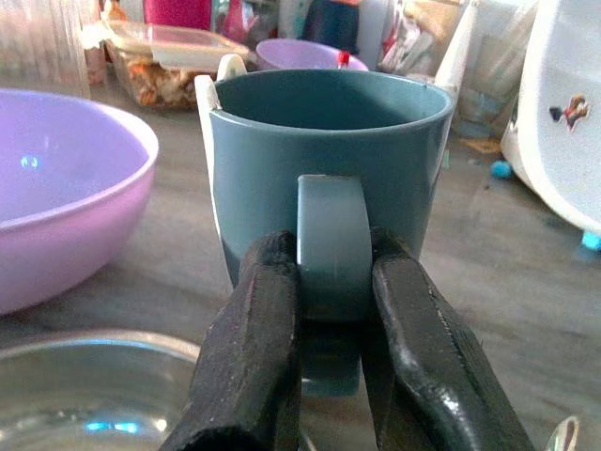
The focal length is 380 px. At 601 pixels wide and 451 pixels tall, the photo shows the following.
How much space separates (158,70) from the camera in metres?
0.368

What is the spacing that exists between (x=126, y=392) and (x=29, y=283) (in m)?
0.051

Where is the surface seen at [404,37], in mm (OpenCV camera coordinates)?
(132, -231, 480)

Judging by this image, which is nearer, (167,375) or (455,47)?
(167,375)

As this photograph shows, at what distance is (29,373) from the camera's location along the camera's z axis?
114mm

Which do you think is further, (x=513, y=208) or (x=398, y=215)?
(x=513, y=208)

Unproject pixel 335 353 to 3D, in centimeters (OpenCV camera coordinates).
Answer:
(0.8, 2.8, 8.0)

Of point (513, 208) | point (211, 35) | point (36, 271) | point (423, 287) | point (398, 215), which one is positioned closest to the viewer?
point (423, 287)

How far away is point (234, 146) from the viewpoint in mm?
97

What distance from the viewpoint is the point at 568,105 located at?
0.914ft

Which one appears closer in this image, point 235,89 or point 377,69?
point 235,89

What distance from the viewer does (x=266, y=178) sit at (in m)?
0.095

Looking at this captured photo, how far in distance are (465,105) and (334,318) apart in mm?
505

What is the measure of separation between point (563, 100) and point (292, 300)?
1.013 feet

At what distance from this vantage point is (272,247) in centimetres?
8.3

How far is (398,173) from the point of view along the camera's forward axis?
0.310 ft

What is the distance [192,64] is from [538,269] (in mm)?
333

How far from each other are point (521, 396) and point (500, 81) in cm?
43.4

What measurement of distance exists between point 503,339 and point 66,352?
0.611 feet

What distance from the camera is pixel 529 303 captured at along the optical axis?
21.5 cm

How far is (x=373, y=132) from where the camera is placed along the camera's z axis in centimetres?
8.6

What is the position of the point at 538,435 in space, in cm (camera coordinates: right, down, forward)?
(8.9, 8.0, 14.2)

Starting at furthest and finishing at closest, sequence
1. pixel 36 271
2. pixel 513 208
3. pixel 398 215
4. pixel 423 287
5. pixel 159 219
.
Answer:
pixel 513 208 → pixel 159 219 → pixel 36 271 → pixel 398 215 → pixel 423 287
